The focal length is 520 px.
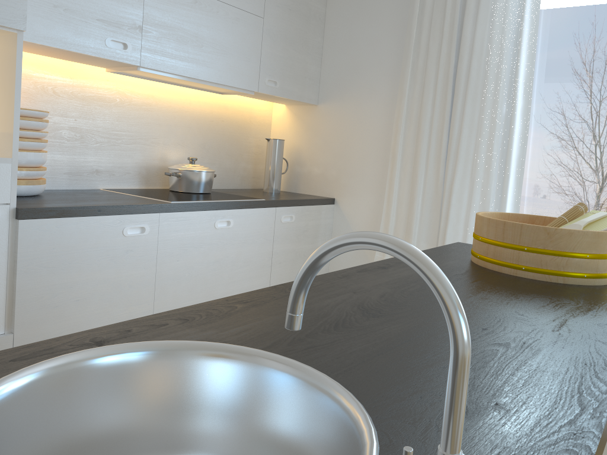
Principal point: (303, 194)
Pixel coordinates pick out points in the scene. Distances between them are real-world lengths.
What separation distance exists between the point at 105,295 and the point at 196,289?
49 centimetres

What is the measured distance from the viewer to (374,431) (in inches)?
20.2

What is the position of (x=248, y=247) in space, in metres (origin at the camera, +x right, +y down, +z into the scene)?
(-0.29, 0.28, 2.79)

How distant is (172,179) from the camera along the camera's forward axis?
9.45 ft

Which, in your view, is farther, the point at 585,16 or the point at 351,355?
the point at 585,16

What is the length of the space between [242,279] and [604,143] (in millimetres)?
1952

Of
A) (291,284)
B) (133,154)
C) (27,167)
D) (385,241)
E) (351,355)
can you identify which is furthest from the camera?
(133,154)

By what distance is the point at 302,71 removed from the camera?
3.31m

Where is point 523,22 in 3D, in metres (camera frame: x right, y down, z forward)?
(1.11, -0.87, 2.65)

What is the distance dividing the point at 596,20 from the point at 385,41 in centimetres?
112

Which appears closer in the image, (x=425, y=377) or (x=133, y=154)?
(x=425, y=377)

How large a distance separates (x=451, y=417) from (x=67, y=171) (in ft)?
8.38

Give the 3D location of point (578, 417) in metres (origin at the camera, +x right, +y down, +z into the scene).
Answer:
(0.31, 0.25, 0.58)

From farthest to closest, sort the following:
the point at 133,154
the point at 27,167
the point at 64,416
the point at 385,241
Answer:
the point at 133,154
the point at 27,167
the point at 64,416
the point at 385,241

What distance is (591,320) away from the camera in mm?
992

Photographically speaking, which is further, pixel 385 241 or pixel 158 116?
pixel 158 116

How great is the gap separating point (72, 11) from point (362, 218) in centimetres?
198

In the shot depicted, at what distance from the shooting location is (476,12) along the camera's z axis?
2.80 m

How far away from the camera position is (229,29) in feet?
9.12

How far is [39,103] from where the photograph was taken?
241cm

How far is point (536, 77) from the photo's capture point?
2771mm

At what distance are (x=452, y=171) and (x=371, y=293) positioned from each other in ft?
6.36

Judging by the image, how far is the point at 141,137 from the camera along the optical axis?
287 centimetres
